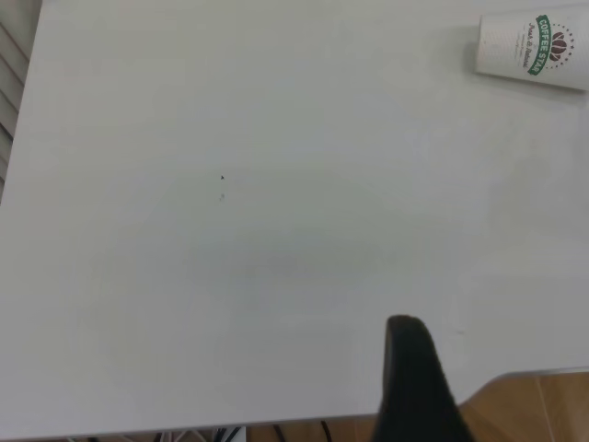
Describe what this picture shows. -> A mostly empty white tabletop is seen from above, with a white paper cup lying on its side near the top right corner and a blurry dark shape at the bottom.
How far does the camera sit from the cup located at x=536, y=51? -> 53.9 cm
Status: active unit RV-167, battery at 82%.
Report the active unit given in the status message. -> RV-167
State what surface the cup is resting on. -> It is lying on a smooth white tabletop.
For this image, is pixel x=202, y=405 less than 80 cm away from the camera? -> yes
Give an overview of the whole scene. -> A white tabletop with a few tiny dark marks fills most of the view, and a white cup printed with a green and dark red coffee logo lies on its side at the upper right. A dark, out-of-focus shape, likely part of the gripper, reaches in from the bottom edge. Beyond the table's near edge, a brown wood-like surface and some dark cables are partly visible.
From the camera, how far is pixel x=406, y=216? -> 53.4 cm
